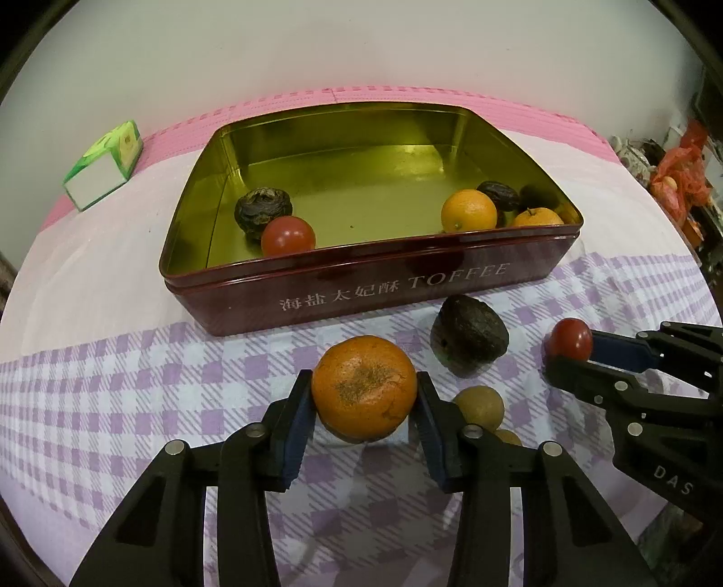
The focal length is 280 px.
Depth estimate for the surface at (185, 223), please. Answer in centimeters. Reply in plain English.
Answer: From where the picture was taken, the surface at (185, 223) is about 13cm away.
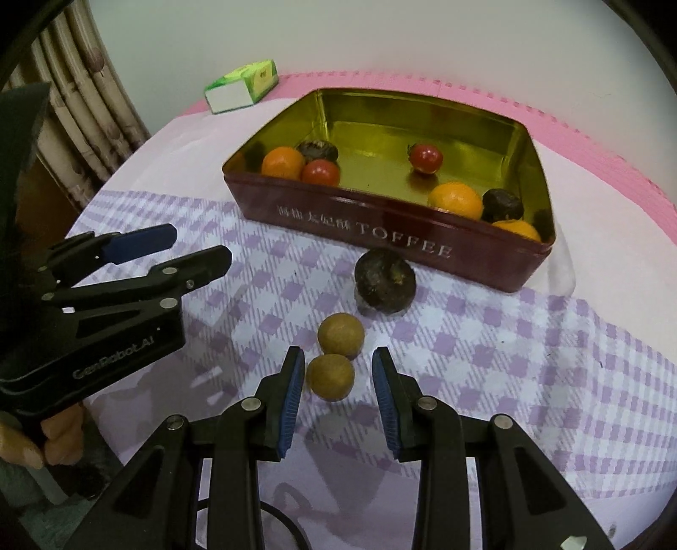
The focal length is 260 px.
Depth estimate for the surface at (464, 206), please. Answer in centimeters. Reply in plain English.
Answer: From where the picture was taken, the surface at (464, 206) is about 15cm away.
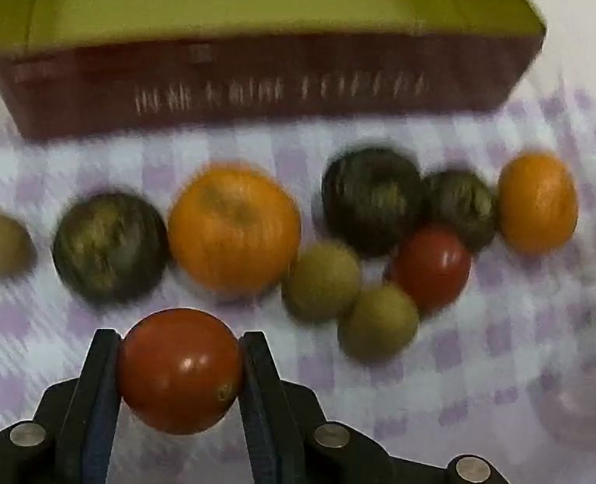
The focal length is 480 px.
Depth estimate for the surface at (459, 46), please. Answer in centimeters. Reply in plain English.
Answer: From where the picture was taken, the surface at (459, 46) is about 17cm away.
